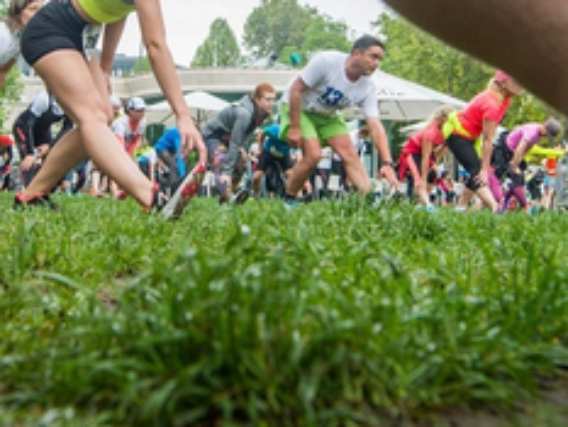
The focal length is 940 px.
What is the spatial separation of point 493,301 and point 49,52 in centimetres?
516

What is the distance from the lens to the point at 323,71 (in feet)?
34.8

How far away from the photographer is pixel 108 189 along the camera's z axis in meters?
22.2

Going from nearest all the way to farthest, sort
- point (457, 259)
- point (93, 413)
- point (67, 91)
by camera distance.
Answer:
1. point (93, 413)
2. point (457, 259)
3. point (67, 91)

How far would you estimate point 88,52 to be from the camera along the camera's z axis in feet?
22.6

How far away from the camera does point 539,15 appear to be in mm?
1087

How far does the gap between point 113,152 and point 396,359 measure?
5.17 metres

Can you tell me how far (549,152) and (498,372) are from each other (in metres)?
18.7

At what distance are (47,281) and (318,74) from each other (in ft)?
28.3

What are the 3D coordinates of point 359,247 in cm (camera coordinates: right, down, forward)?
(25, 11, 310)

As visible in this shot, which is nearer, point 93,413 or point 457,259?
point 93,413

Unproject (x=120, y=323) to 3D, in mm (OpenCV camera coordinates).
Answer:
(-235, 157, 1403)

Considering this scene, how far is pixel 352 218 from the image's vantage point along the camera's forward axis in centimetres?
551

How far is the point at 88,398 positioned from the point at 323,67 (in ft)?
30.9

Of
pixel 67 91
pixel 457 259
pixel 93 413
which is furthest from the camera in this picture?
pixel 67 91

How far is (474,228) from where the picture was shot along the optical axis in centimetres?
476

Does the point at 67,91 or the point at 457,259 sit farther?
the point at 67,91

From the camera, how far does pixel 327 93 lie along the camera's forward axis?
35.9ft

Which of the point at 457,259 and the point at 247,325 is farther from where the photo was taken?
the point at 457,259

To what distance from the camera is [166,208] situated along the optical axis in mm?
6091

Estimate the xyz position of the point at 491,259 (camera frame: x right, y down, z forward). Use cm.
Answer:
(53, 12, 240)

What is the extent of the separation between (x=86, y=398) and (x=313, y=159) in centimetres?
999

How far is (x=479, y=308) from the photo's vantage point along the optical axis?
1.68 m
